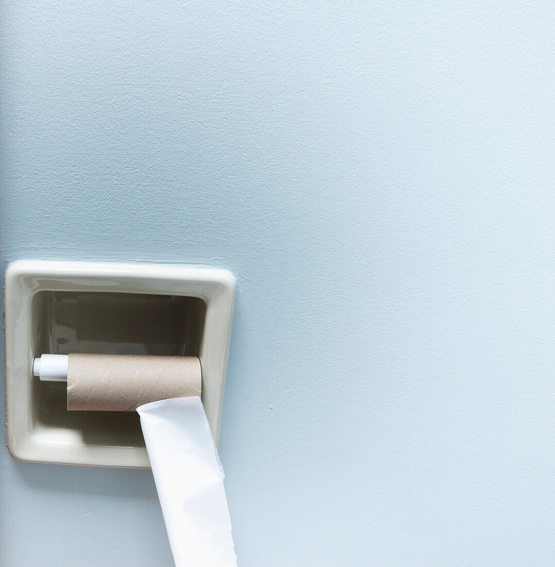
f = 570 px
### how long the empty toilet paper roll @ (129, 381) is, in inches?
close to 3.7 in

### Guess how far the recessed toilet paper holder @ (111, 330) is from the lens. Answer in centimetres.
It's about 44.8 cm away.

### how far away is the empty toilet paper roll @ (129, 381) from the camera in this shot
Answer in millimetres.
Somewhere near 401 mm.

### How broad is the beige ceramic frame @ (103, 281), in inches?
roughly 6.4 in

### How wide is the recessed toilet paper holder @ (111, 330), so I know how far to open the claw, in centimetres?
About 17.3 cm, judging by the image.

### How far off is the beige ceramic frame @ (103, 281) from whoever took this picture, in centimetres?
It's 41.2 cm away.

